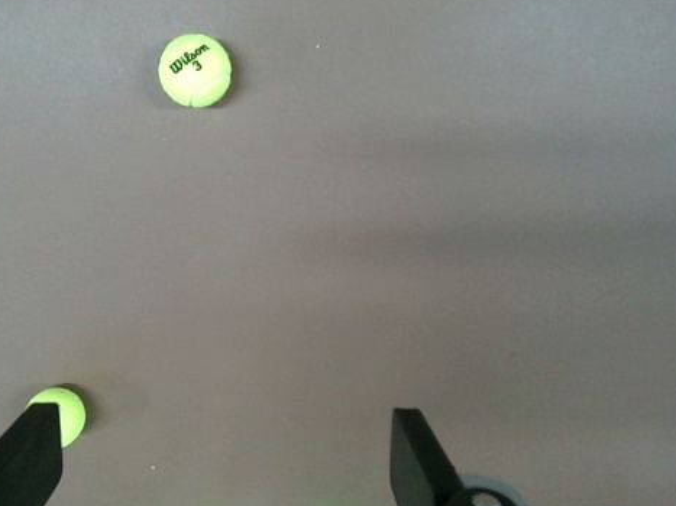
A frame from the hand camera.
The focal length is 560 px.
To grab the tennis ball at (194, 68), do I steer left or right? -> left
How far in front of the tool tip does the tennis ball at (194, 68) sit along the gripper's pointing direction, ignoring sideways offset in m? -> 0.363
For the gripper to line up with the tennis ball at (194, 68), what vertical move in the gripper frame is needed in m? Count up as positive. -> +0.176
